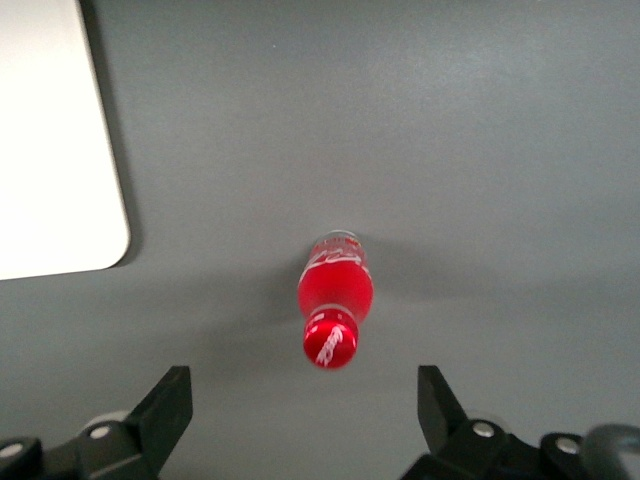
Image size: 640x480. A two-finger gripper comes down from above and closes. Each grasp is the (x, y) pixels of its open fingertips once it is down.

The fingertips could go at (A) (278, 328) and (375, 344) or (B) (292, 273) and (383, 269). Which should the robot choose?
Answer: A

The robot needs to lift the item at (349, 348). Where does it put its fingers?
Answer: [[287, 320], [376, 322]]

